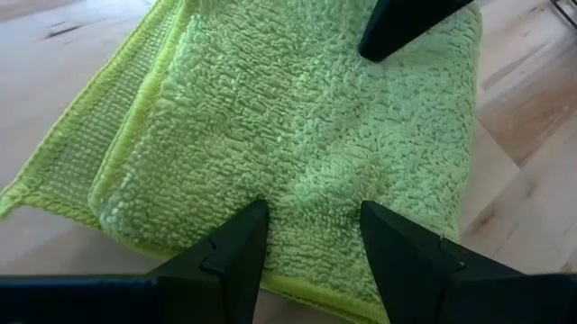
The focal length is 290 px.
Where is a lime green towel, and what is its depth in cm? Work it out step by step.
Location: (237, 109)
Edge pixels: (103, 69), (466, 179)
Apparent span = √((466 - 103)² + (179 - 69)²) = 379 px
Real span ≈ 15.0 cm
Depth = focal length · real span / apparent span = 290 · 15.0 / 379 = 11.5 cm
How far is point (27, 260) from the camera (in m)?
0.087
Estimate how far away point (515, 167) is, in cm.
14.6
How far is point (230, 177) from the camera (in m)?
0.107
